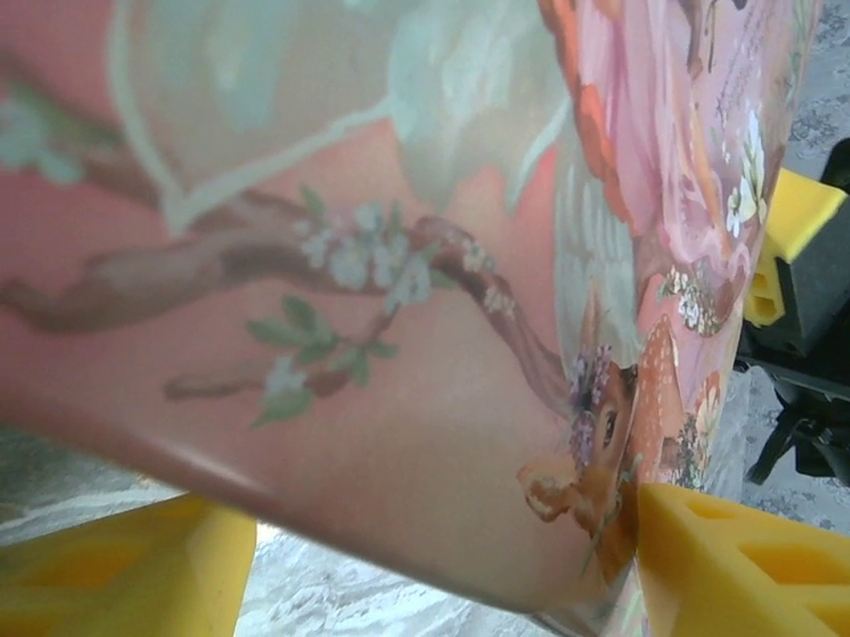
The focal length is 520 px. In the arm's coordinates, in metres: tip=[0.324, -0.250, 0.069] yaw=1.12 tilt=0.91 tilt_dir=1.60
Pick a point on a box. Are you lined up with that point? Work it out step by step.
Box: at (400, 266)
Spot straight below the gripper: (438, 515)
Gap right in the image ≈ -0.033 m
Gap up in the image ≈ 0.043 m
Image right, in the arm's axes = (cos(yaw), sin(yaw)) = (cos(1.12), sin(1.12)) = (0.436, 0.900)
Image up, in the arm's axes = (-sin(yaw), cos(yaw)) = (-0.900, 0.436)
Move = gap right × image right + gap up × image up = -0.033 × (0.436, 0.900) + 0.043 × (-0.900, 0.436) = (-0.053, -0.011) m
Goal = tip + move = (0.324, -0.250) + (-0.053, -0.011) = (0.271, -0.261) m
Length of the move = √((-0.053)² + (-0.011)²) = 0.054 m
Lined up (within 0.02 m)? 0.054 ≥ 0.02, so no
